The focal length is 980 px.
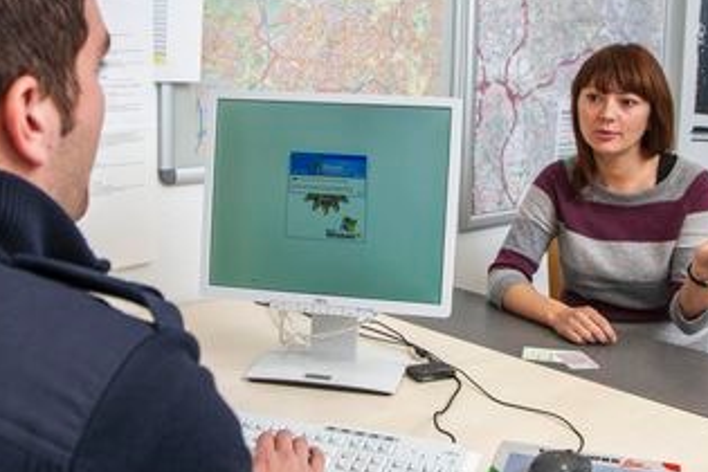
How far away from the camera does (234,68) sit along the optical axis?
2187 millimetres

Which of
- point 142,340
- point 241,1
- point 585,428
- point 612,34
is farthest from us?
point 612,34

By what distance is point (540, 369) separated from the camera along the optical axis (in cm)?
175

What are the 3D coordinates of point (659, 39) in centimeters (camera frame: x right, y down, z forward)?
(109, -70, 348)

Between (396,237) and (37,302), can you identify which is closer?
(37,302)

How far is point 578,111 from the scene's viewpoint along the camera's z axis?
234 cm

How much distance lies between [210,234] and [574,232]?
3.14 ft

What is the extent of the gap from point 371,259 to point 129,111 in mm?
690

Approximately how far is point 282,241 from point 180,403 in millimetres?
984

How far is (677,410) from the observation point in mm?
1580

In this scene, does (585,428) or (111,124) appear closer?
(585,428)

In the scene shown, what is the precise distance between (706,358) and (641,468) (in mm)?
588

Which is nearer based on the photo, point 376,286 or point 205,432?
point 205,432

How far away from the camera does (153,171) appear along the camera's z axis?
6.90 ft

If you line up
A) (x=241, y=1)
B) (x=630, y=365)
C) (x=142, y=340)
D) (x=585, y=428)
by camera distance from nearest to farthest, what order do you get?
(x=142, y=340) → (x=585, y=428) → (x=630, y=365) → (x=241, y=1)

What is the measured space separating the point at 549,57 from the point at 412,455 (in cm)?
200

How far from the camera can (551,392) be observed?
5.38 feet

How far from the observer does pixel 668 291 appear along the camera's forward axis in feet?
7.34

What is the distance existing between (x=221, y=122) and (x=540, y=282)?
177 cm

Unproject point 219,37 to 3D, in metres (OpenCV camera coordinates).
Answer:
(-0.30, -0.44, 2.14)

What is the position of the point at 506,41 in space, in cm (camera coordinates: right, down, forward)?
(45, -57, 286)

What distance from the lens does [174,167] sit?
2124 millimetres

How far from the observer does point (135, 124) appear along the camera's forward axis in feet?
6.69
